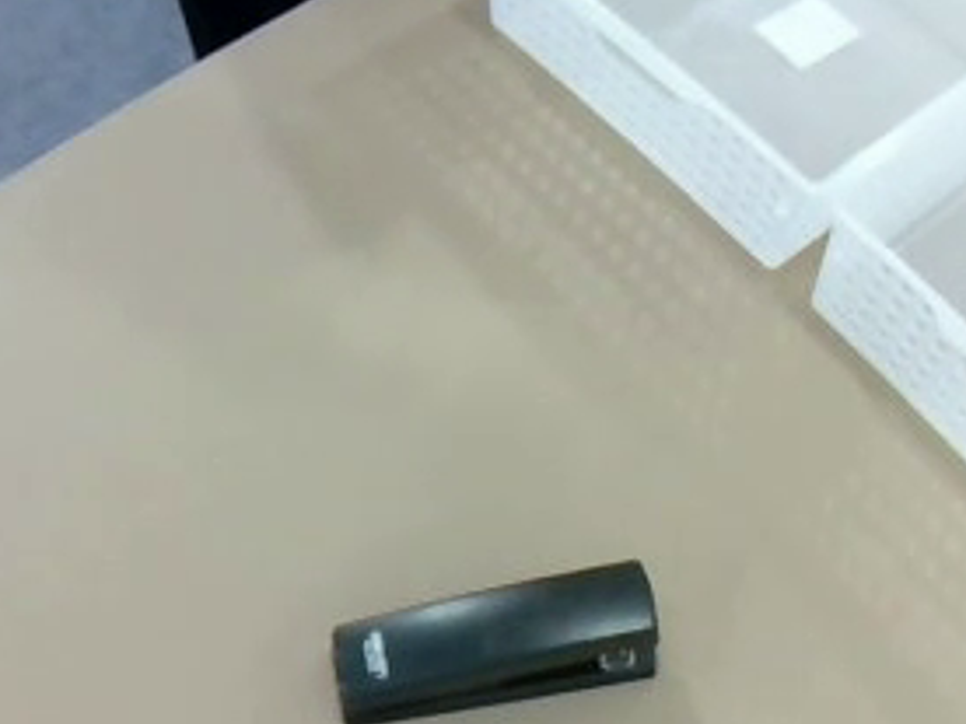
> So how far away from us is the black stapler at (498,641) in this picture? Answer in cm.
43.4 centimetres
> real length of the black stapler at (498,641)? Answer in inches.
4.5 inches
